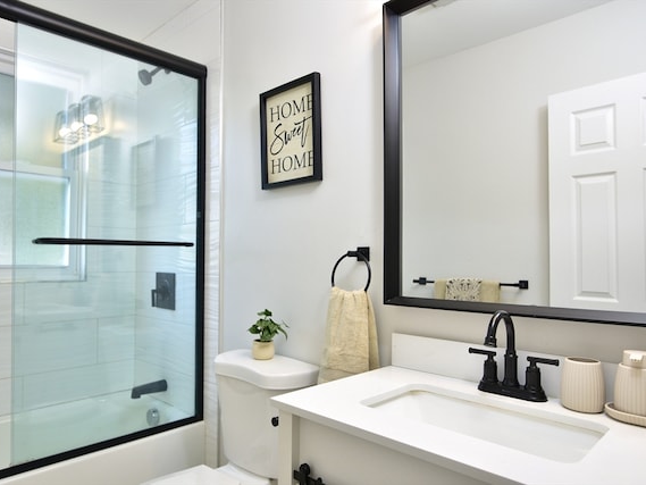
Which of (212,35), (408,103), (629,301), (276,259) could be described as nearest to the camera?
(629,301)

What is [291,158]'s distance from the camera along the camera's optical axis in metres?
1.70

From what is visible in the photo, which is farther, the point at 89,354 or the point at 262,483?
the point at 89,354

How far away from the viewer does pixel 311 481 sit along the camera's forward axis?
97 centimetres

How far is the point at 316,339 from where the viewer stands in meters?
1.60

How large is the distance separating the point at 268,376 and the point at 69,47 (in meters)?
1.46

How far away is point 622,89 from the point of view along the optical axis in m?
1.00

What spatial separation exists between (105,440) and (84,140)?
3.93 ft

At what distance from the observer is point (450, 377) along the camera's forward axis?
4.01 ft

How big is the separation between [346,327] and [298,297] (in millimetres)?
361

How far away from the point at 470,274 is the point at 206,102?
1493mm

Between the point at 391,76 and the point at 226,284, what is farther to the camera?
the point at 226,284

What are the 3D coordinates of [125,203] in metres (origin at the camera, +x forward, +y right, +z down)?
(1.90, -0.84, -0.16)

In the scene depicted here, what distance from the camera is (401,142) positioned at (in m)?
1.37

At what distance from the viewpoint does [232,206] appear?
6.59ft

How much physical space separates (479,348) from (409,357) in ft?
0.69

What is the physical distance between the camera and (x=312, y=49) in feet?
5.39

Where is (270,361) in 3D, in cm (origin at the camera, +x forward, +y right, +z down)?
(159, -18, 42)

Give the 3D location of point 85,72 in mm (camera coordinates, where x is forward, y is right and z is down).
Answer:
(1791, -950, -681)

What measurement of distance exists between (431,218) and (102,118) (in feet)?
4.68

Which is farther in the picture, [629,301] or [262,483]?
[262,483]

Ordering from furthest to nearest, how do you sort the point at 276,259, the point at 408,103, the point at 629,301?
the point at 276,259 → the point at 408,103 → the point at 629,301

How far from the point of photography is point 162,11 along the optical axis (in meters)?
2.28
